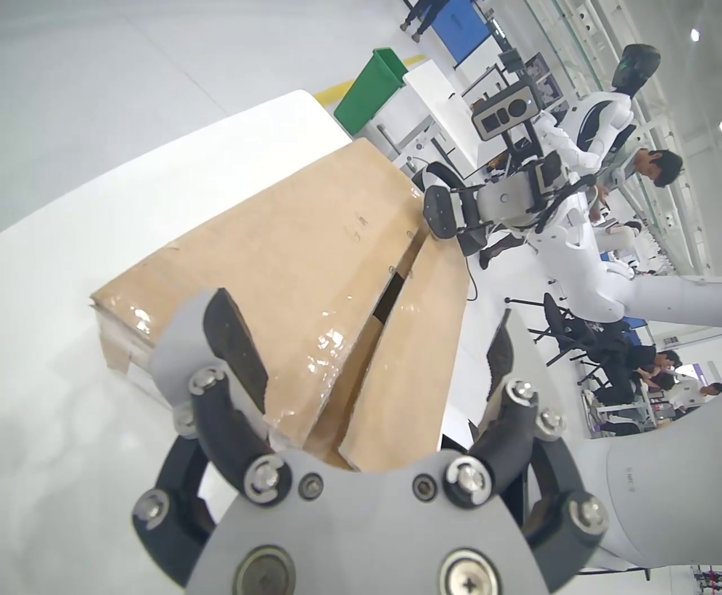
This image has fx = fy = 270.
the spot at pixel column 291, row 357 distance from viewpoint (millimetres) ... 157
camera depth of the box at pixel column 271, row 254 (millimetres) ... 175
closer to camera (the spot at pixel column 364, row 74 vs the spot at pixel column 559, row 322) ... spot at pixel column 364, row 74
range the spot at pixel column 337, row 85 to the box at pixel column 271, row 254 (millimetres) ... 2369
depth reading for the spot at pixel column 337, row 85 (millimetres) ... 1953
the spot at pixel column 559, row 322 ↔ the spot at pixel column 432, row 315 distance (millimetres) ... 3022
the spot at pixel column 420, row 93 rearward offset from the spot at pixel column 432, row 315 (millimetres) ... 1009
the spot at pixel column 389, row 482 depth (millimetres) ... 58
